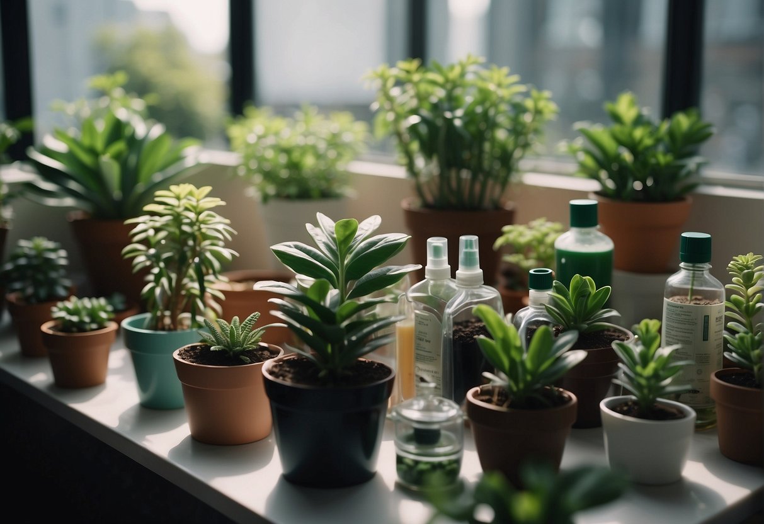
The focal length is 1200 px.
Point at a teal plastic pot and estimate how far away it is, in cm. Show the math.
Pixel: (156, 361)
Endpoints: (144, 313), (167, 409)
Size in pixels = sqrt((167 - 144)^2 + (409 - 313)^2) = 99 px
True size: about 10.8 cm
Distance from the camera = focal length * true size / size in pixels = 1200 * 10.8 / 99 = 130.9 cm
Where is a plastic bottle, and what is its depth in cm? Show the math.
Pixel: (695, 322)
Endpoints: (691, 232), (700, 427)
Size in pixels = sqrt((700 - 691)^2 + (427 - 232)^2) = 195 px
True size: about 20.0 cm
Distance from the camera = focal length * true size / size in pixels = 1200 * 20.0 / 195 = 123.1 cm
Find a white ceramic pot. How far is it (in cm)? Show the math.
Pixel: (647, 442)
Endpoints: (602, 426), (686, 456)
Size in pixels = sqrt((686 - 602)^2 + (456 - 426)^2) = 89 px
True size: about 8.2 cm
Distance from the camera = focal length * true size / size in pixels = 1200 * 8.2 / 89 = 110.6 cm
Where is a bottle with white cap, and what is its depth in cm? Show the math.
Pixel: (467, 323)
Endpoints: (459, 402), (474, 236)
Size in pixels = sqrt((474 - 459)^2 + (402 - 236)^2) = 167 px
True size: about 17.2 cm
Distance from the camera = focal length * true size / size in pixels = 1200 * 17.2 / 167 = 123.6 cm
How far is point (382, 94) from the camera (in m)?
1.529
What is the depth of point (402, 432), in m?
1.124
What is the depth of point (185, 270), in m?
1.347
